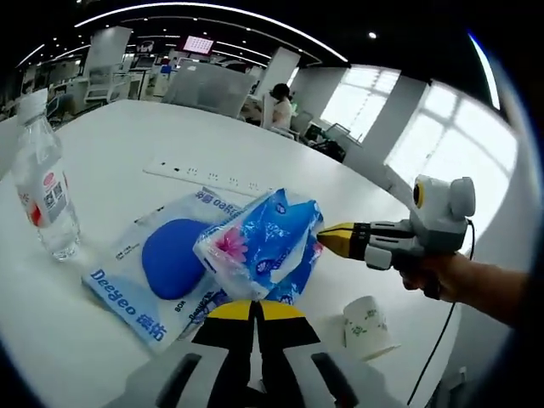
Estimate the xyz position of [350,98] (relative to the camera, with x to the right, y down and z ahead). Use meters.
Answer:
(1.764, -2.453, 2.863)

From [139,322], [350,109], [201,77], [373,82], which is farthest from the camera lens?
[350,109]

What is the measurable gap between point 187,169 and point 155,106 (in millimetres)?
544

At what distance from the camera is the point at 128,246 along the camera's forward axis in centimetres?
17.1

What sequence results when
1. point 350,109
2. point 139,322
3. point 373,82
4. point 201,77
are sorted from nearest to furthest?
point 139,322 → point 201,77 → point 373,82 → point 350,109

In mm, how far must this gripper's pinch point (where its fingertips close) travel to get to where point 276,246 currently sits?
32

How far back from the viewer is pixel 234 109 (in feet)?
2.69

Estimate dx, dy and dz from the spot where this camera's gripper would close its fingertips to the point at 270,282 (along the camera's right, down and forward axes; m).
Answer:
(0.006, -0.005, -0.005)

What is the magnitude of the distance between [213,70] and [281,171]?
2.635 ft

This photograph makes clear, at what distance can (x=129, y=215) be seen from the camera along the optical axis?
0.655 feet

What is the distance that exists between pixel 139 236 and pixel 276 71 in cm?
572.4

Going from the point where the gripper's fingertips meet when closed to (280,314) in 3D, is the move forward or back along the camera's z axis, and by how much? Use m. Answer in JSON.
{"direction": "back", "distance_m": 0.037}

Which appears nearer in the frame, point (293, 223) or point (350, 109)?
point (293, 223)

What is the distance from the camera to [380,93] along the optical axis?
216.3cm

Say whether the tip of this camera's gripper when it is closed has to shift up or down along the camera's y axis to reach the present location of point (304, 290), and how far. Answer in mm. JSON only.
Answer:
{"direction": "down", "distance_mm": 47}

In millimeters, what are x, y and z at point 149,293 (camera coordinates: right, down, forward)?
(-120, 80, 145)

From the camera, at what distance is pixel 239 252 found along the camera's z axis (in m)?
0.12

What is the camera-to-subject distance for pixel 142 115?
450mm

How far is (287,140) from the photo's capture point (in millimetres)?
678

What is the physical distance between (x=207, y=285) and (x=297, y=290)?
0.09 meters

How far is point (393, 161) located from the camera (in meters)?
2.13

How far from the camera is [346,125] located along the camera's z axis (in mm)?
3031

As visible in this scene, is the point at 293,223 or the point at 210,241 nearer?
the point at 210,241

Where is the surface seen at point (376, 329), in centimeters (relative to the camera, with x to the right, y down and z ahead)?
(13.2, 13.4, 15.3)

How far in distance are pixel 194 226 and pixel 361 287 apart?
0.28 m

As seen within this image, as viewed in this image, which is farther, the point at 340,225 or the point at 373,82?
the point at 373,82

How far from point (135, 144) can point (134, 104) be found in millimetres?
464
